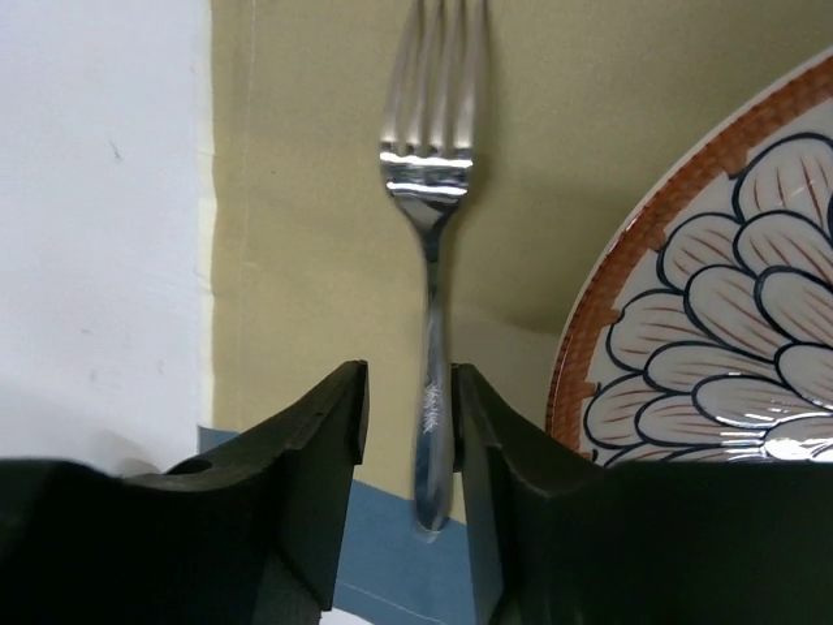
Measured at the fingertips, my distance to the plate seen at (695, 352) is 0.08 m.
The gripper's remaining advance to be level with the fork seen at (426, 156) is 0.05 m.
